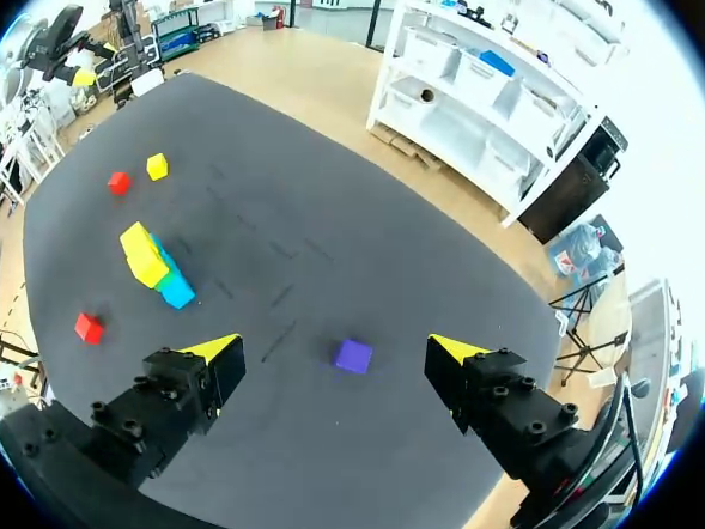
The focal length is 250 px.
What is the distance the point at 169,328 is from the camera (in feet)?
0.79

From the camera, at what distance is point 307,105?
1.57m

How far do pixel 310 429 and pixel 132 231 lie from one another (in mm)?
282

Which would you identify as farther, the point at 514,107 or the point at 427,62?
the point at 427,62

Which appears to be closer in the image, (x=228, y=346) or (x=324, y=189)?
(x=228, y=346)

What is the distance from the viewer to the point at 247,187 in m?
0.34

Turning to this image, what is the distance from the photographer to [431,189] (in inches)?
54.86

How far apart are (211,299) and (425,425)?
293 mm

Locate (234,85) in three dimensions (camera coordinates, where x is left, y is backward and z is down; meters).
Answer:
(1.013, -1.595, -1.528)

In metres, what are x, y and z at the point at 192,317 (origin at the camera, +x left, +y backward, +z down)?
(0.188, -0.252, 0.066)

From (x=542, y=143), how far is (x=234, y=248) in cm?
140.3

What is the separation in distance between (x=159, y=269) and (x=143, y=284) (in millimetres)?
109

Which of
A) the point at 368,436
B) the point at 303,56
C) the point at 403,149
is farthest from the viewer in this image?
the point at 303,56

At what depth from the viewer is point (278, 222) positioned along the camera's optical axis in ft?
1.06

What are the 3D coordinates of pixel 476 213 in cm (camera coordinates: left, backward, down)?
(-75.3, -137.6, -29.8)

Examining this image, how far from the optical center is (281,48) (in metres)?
2.05

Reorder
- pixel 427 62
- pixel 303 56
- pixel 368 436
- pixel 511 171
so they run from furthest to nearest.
pixel 303 56 → pixel 511 171 → pixel 427 62 → pixel 368 436

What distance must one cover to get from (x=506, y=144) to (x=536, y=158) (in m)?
0.23

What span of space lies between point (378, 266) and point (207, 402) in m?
0.27

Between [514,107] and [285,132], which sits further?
[514,107]

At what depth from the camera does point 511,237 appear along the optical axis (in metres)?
1.35

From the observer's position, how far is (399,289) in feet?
1.03

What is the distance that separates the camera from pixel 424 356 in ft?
0.92
